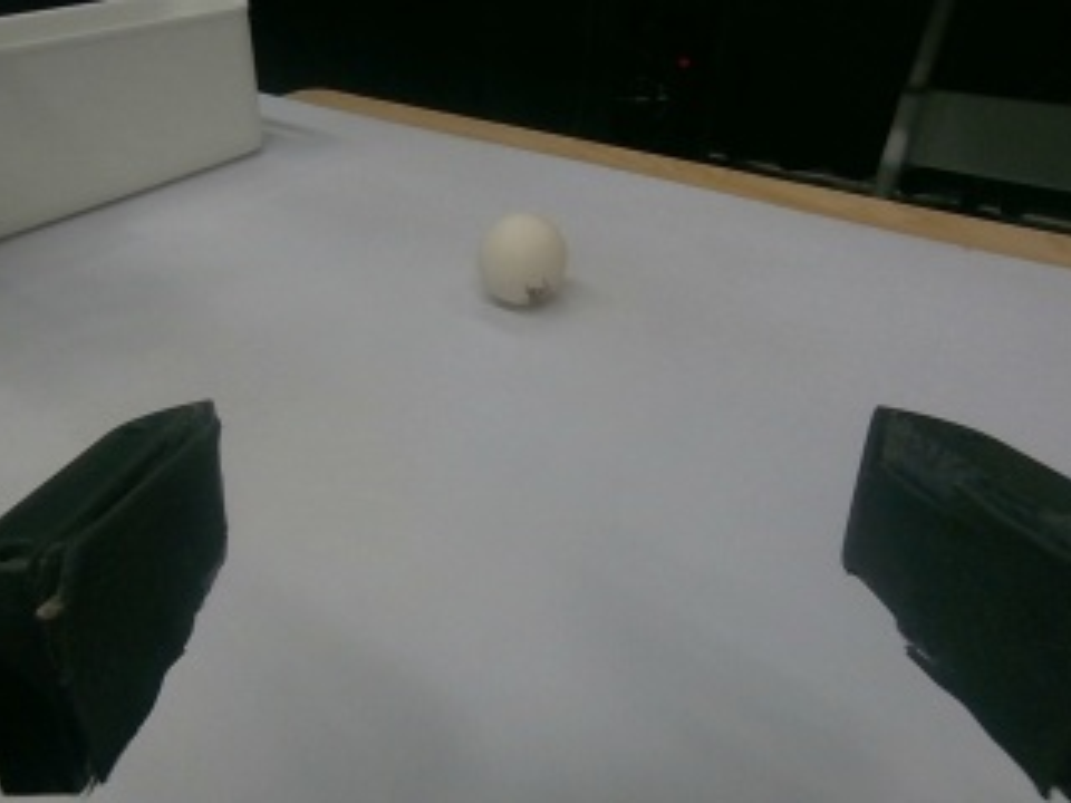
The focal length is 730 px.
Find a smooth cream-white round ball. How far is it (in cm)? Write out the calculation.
Pixel: (523, 249)
Endpoints: (523, 215), (523, 306)
Size in the image = 306 - 215 = 91 px
Physical size ≈ 3.8 cm
Depth = focal length * physical size / size in the image = 730 * 3.8 / 91 = 30.5 cm
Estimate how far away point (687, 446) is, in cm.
24.9
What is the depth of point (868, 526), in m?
0.09
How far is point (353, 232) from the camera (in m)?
0.40
